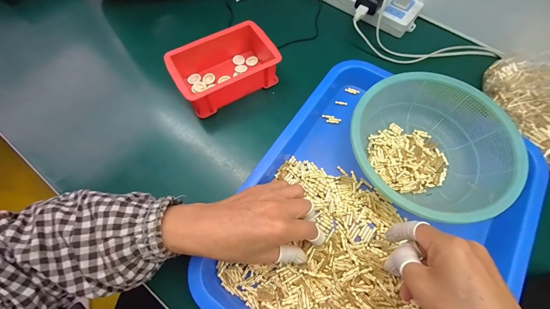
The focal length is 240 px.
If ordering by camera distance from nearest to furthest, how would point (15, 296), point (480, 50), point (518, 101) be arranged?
1. point (15, 296)
2. point (518, 101)
3. point (480, 50)

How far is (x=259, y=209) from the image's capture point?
0.738 feet

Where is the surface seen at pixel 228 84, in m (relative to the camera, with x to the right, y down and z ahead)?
(-0.064, -0.095, 0.321)

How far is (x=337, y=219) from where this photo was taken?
0.964 ft

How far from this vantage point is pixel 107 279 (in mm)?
219

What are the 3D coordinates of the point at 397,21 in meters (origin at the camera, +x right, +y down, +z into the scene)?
(0.212, -0.232, 0.408)

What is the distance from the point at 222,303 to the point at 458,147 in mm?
361

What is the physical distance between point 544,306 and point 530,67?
1.043 feet

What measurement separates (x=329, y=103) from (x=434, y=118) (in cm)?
15.1

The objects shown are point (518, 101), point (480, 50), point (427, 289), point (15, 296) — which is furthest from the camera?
point (480, 50)

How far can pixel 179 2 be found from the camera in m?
0.480

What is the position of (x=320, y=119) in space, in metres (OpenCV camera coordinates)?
(0.069, -0.053, 0.355)

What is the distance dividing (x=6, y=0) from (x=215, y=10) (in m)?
0.422

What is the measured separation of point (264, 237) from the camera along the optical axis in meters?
0.213

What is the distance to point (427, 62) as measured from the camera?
0.411 m

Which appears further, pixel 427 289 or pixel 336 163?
pixel 336 163

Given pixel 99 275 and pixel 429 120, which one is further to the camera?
pixel 429 120

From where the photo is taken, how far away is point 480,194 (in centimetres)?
28.6

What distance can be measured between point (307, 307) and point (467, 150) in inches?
11.44

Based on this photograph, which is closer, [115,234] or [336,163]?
[115,234]

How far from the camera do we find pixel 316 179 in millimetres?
312

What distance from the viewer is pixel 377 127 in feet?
1.132

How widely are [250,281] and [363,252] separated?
135mm
